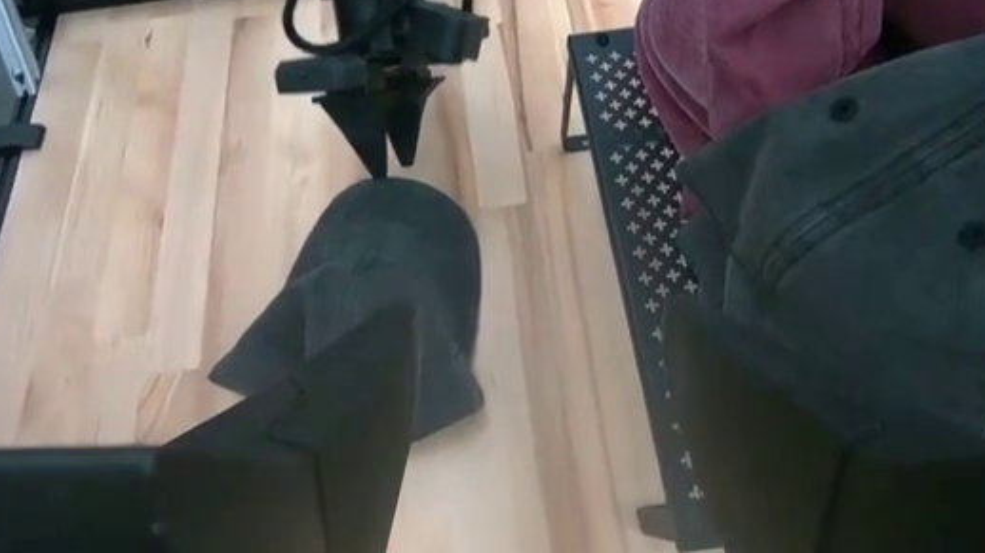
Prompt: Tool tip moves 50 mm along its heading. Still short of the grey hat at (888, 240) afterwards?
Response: Yes.

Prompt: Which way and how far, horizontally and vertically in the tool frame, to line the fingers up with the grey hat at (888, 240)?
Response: It's 128 mm to the right and 27 mm down.

